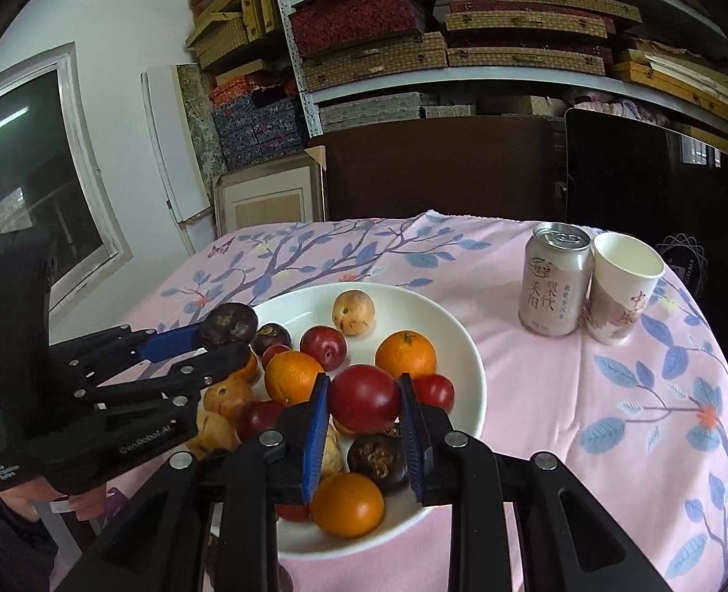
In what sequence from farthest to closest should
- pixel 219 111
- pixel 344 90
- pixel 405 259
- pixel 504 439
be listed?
pixel 219 111, pixel 344 90, pixel 405 259, pixel 504 439

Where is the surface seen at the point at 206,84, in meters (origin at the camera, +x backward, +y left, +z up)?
(-1.130, 0.816, 1.111)

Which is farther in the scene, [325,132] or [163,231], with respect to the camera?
[163,231]

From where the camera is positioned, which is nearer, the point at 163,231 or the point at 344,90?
the point at 344,90

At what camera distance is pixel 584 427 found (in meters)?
0.156

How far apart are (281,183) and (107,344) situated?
1136mm

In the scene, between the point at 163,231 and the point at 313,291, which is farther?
the point at 163,231

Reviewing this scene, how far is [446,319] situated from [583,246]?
0.131 meters

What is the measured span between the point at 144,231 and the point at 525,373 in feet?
4.810

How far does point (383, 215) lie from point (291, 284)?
76.3 centimetres

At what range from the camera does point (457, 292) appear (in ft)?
1.034

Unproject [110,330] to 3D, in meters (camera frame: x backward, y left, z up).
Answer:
(-0.157, 0.179, -0.022)

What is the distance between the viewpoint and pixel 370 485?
0.132 meters

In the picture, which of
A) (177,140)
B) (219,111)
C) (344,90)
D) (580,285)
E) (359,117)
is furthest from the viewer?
(219,111)

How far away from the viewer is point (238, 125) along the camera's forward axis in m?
1.222

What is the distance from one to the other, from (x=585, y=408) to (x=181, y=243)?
5.137 feet

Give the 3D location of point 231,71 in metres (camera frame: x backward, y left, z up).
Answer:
(-1.080, 0.652, 1.114)

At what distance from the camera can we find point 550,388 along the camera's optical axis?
19.4 centimetres

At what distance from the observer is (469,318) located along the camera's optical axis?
278 mm

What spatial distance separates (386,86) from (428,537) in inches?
44.25

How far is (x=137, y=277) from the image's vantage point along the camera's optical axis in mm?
1081

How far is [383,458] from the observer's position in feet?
0.510

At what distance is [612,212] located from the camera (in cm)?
65.2
